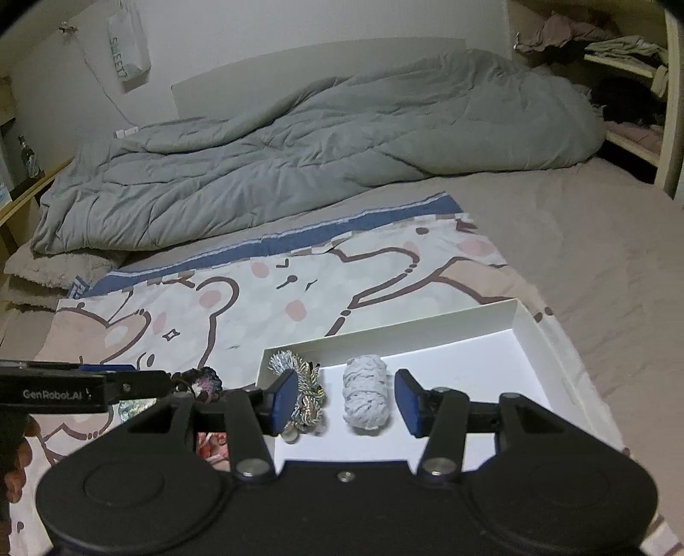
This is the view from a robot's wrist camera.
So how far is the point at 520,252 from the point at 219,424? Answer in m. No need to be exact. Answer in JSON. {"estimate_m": 0.55}
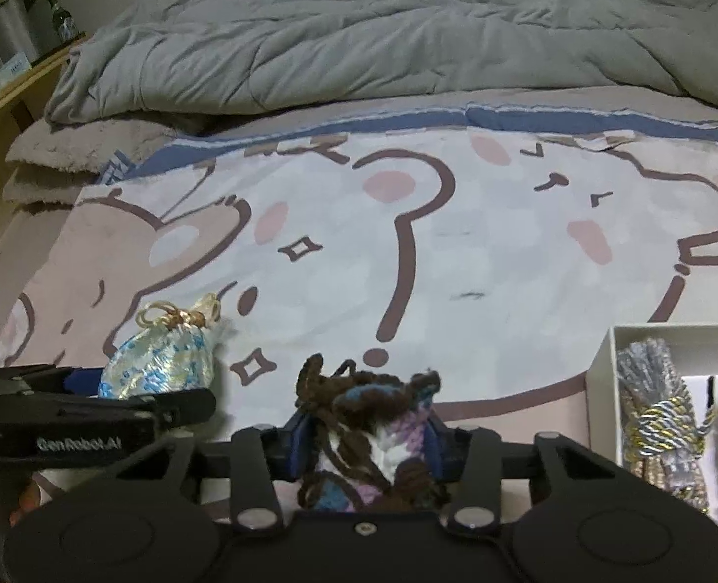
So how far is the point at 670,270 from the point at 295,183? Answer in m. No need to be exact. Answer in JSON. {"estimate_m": 0.33}
